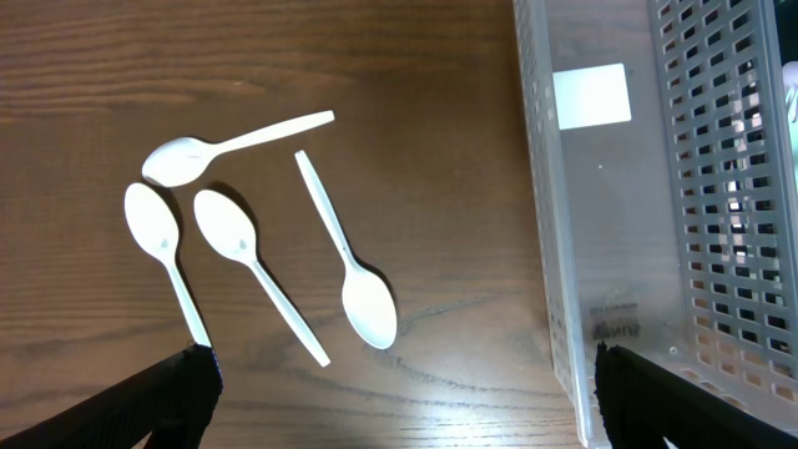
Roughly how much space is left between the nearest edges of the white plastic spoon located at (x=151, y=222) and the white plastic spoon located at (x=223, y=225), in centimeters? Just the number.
1.9
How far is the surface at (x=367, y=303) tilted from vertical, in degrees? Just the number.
83
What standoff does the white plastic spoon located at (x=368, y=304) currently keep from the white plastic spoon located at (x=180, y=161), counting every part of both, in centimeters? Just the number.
1.4
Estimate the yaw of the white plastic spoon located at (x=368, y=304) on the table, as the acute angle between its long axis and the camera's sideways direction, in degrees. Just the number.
61
